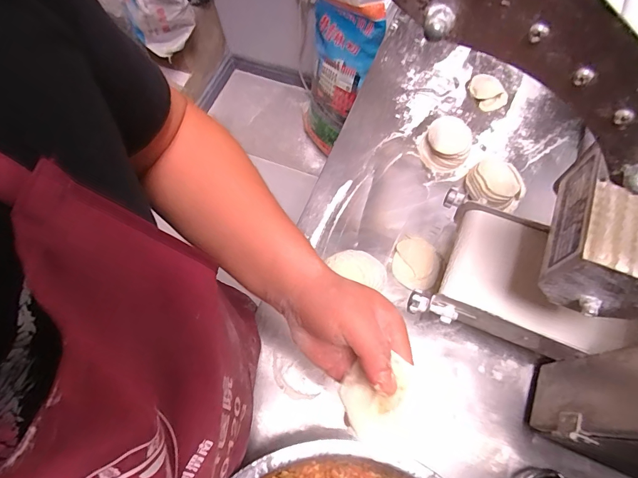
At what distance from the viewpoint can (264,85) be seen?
1.778m

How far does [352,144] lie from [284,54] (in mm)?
1156

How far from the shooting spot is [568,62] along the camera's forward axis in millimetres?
188

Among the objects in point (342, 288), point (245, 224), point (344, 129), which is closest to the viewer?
point (342, 288)

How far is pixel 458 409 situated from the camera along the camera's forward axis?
20.62 inches

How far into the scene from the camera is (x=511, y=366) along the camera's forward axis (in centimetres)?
54.2

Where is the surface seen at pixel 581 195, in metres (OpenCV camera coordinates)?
(0.236, -0.039, 0.352)

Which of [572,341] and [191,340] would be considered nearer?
[191,340]

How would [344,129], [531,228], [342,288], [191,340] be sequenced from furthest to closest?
[344,129]
[531,228]
[342,288]
[191,340]

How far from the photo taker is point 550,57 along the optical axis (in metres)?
0.190

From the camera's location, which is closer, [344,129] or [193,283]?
[193,283]

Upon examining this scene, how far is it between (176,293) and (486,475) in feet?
1.543

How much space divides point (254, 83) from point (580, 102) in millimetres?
1758

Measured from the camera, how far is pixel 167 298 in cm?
23.8

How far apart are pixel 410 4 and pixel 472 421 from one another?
50.6cm

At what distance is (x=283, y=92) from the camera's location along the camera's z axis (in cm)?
175.3

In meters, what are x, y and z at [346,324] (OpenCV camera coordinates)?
(0.019, 0.059, 0.270)

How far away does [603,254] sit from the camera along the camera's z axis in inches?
13.28

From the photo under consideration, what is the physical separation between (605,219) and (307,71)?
149.6 cm

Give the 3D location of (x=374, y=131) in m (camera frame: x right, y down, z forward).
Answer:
(0.098, -0.193, 0.701)

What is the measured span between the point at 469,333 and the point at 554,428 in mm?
152

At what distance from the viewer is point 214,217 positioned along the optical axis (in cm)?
32.8

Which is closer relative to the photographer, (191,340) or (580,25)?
(580,25)
